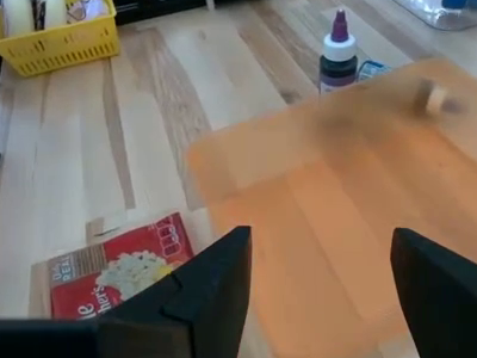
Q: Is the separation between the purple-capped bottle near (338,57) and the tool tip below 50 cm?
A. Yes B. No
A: A. Yes
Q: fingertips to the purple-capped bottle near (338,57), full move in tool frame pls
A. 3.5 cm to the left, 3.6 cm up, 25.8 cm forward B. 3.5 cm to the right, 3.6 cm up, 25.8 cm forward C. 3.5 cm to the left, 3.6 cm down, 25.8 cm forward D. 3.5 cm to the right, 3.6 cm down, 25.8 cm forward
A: B. 3.5 cm to the right, 3.6 cm up, 25.8 cm forward
